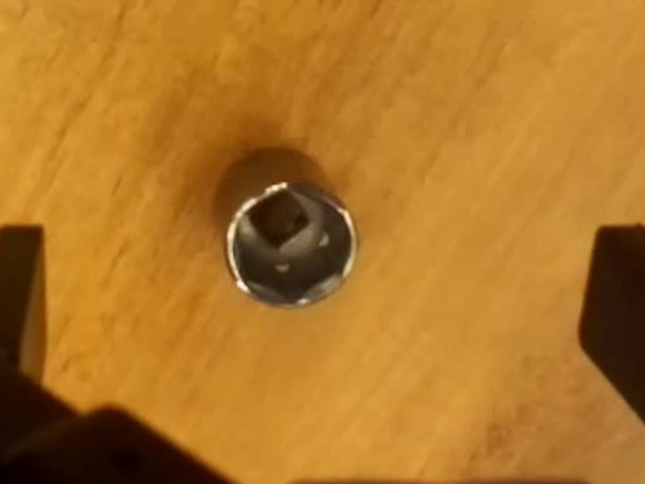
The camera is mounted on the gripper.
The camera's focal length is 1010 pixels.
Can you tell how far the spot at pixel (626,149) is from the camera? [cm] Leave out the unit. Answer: 23.5
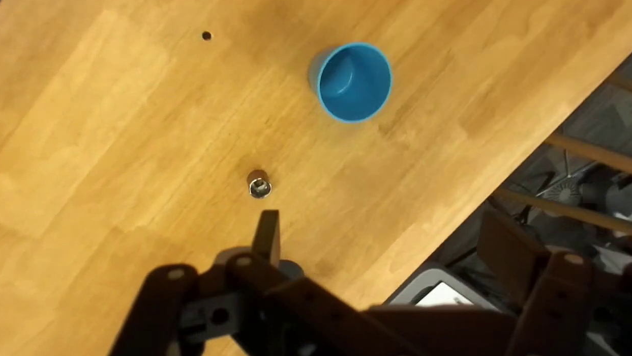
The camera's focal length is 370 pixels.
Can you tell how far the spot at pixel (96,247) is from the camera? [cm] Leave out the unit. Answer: 44.3
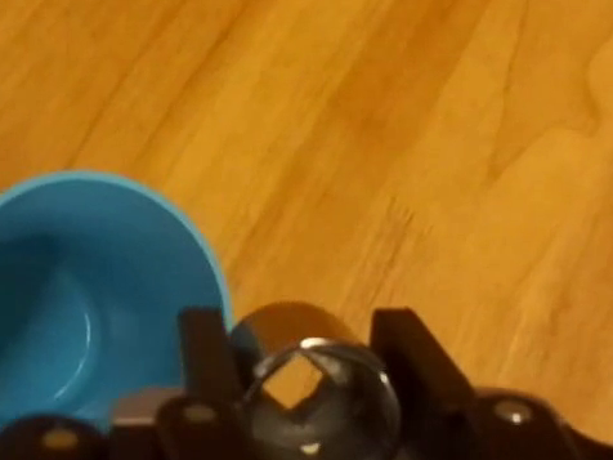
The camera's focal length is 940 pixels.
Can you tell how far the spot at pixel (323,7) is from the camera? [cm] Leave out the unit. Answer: 35.1
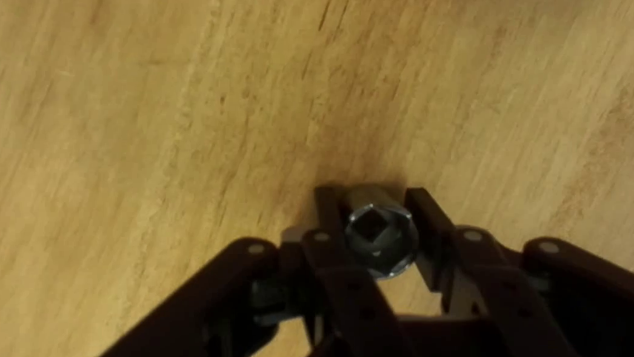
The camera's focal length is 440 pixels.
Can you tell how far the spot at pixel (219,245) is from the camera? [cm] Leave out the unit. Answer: 16.7
